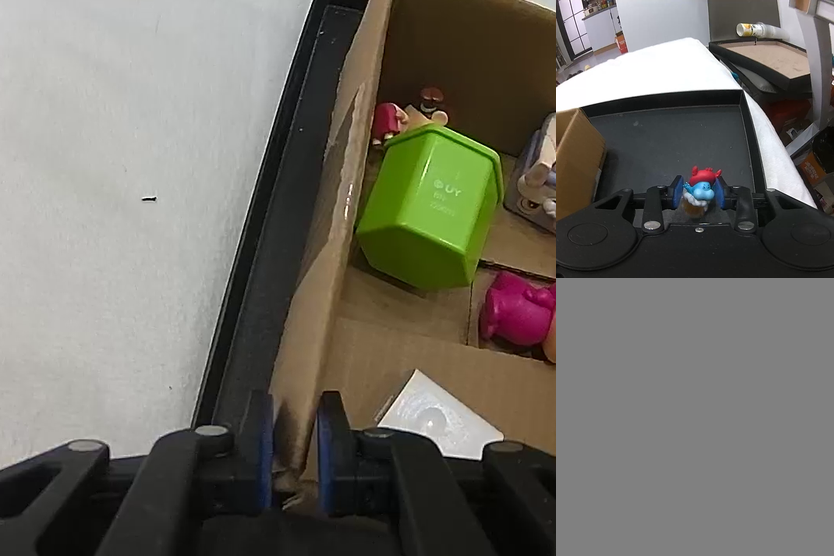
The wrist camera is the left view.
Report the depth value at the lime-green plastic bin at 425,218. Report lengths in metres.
The z-distance from the camera to the lime-green plastic bin at 425,218 is 0.213 m.
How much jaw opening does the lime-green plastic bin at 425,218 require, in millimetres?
Measured across, the lime-green plastic bin at 425,218 comes to 49 mm.
